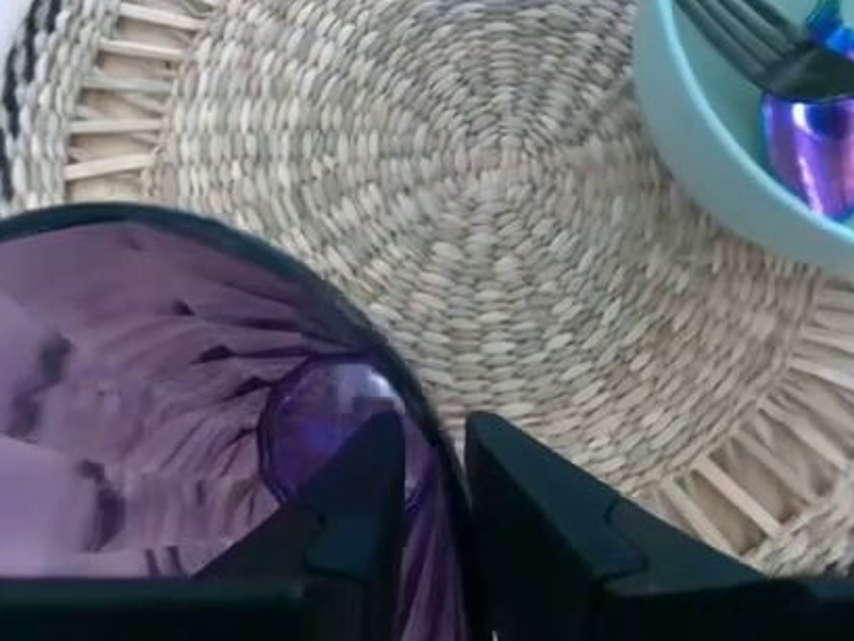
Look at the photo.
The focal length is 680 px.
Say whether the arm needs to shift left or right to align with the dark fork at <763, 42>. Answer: right
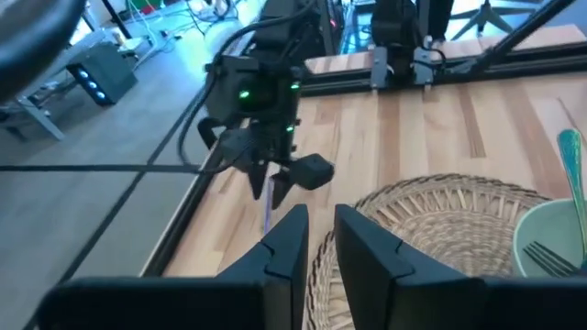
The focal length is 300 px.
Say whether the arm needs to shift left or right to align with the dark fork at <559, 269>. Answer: right
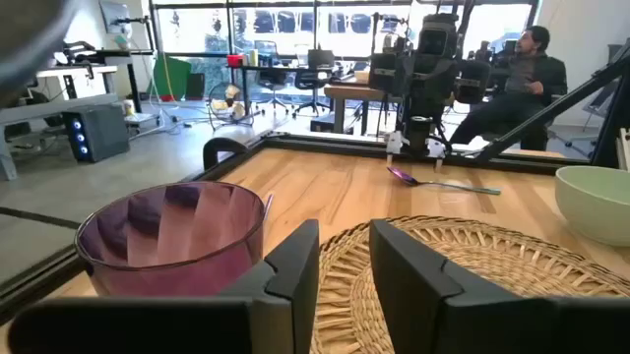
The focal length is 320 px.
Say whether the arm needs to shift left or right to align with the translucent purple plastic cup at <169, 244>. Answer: left
